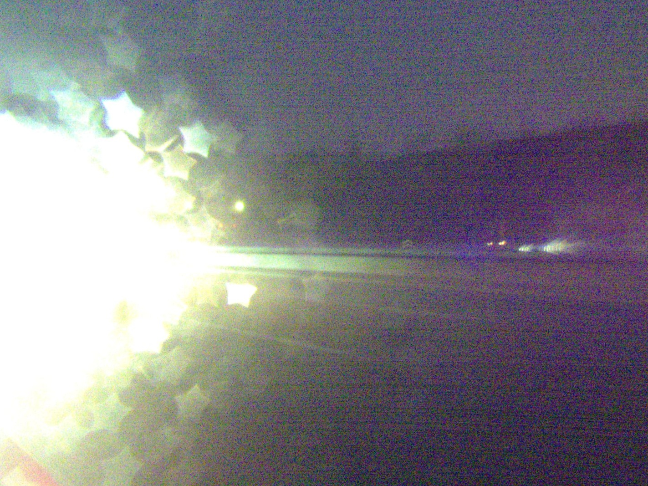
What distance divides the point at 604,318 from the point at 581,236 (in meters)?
30.9

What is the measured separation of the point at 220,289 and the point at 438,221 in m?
35.8

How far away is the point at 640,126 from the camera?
131ft

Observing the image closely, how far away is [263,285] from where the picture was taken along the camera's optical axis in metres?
16.1

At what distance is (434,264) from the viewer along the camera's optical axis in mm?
15096

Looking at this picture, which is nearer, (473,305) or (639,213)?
(473,305)

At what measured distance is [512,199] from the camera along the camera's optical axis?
134 ft

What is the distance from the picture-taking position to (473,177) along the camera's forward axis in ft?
166

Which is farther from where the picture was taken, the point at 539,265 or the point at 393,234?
the point at 393,234

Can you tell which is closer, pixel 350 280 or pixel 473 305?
pixel 473 305

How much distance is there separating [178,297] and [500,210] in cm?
3671

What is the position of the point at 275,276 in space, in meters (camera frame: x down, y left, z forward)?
(1.44, 2.16, 20.33)

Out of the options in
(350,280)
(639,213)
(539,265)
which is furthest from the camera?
(639,213)

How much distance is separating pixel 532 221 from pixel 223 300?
116ft

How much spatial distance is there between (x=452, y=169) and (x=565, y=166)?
12.0 m

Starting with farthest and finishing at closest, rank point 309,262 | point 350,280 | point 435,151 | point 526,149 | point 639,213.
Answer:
point 435,151
point 526,149
point 639,213
point 309,262
point 350,280

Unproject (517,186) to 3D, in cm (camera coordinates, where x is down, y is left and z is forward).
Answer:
(-525, -1862, 4333)

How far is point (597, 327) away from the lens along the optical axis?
768 cm

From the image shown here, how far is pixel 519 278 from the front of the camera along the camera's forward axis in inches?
519

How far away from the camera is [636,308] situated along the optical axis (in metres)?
9.97

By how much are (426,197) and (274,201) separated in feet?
121

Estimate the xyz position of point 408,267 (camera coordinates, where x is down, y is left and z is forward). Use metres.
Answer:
(0.82, -2.94, 15.75)

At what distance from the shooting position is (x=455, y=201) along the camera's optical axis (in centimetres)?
4531
